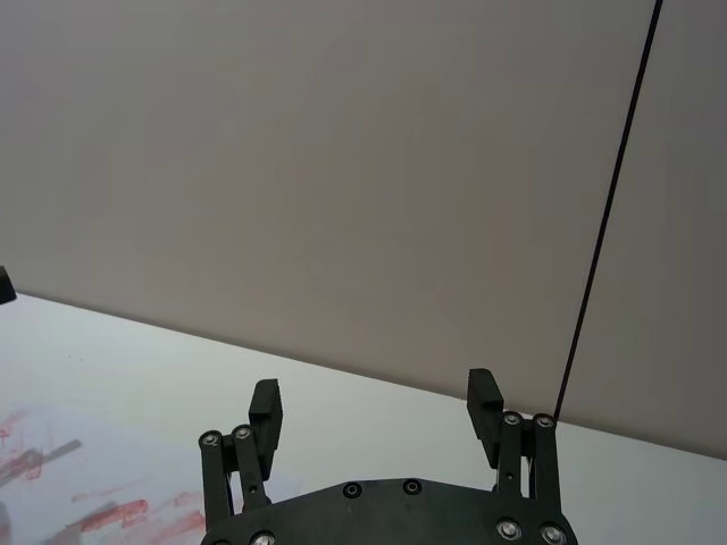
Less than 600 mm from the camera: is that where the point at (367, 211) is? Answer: yes
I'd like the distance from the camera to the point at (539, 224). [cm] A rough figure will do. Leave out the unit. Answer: 41
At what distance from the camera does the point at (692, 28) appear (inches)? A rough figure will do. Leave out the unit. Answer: 13
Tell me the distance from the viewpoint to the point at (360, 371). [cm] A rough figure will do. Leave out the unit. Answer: 51
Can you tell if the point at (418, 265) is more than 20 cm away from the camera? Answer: yes
